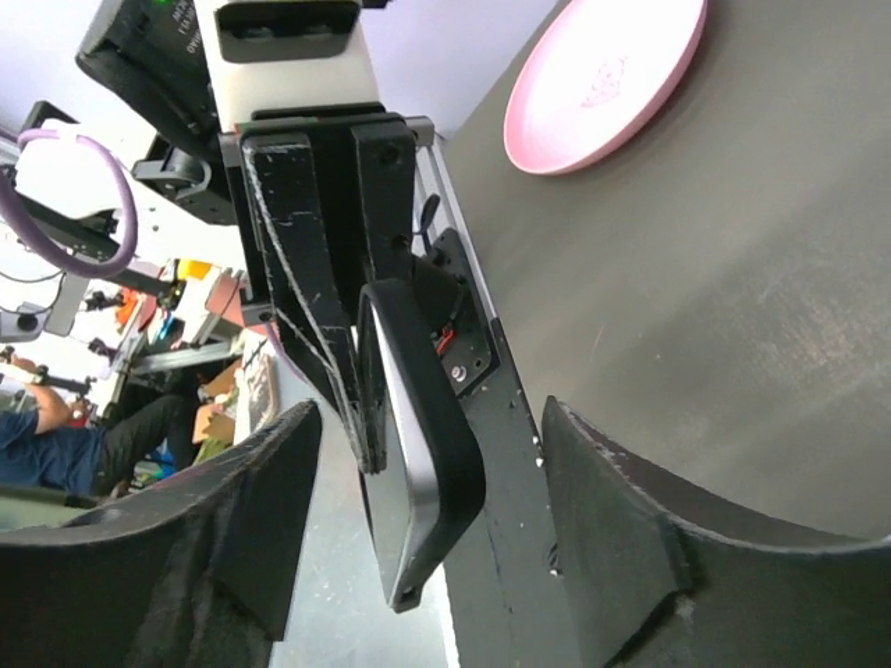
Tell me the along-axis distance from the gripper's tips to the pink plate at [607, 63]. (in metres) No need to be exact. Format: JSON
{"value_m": 0.40}

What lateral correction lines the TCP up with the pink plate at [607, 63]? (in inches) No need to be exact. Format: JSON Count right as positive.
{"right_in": 6}

